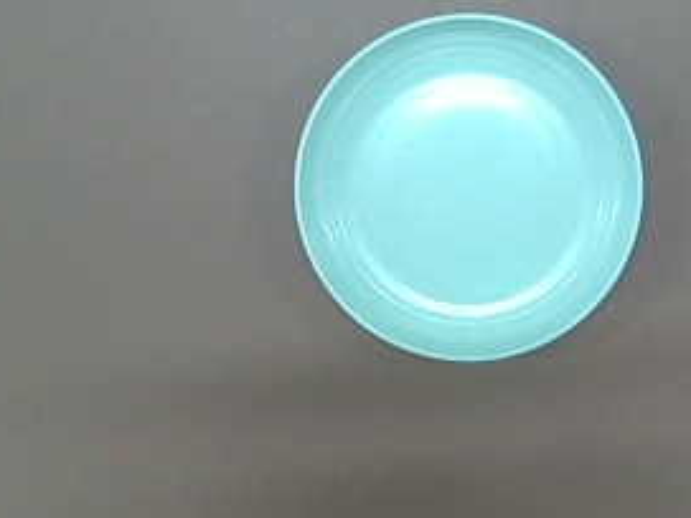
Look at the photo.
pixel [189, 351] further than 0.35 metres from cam yes
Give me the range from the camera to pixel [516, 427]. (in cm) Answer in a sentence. The distance between the lens and pixel [516, 427] is 59.4 centimetres.
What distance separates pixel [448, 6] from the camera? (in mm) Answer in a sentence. The camera is separated from pixel [448, 6] by 568 millimetres.
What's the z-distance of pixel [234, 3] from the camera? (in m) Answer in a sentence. Pixel [234, 3] lies at roughly 0.581 metres from the camera.
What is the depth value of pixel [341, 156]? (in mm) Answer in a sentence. Measured from the camera, pixel [341, 156] is 572 millimetres away.
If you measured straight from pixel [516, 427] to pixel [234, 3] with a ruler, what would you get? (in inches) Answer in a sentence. The segment joining pixel [516, 427] and pixel [234, 3] has a length of 11.9 inches.
